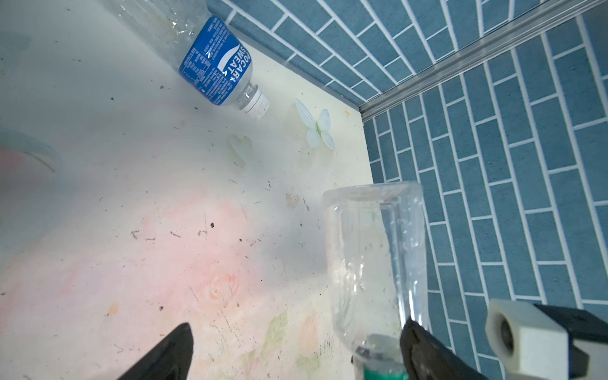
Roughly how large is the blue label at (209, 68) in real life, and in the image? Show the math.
Physical size: about 6.0 cm
Edges: (196, 87), (234, 36)
Size in the image = sqrt((234 - 196)^2 + (87 - 36)^2) = 64 px
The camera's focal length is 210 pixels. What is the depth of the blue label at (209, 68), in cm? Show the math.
Depth = focal length * physical size / size in the image = 210 * 6.0 / 64 = 19.7 cm
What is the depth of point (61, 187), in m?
0.15
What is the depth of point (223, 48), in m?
0.20
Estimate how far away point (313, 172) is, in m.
0.37
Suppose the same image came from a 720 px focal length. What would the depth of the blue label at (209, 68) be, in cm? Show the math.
Depth = focal length * physical size / size in the image = 720 * 6.0 / 64 = 67.5 cm
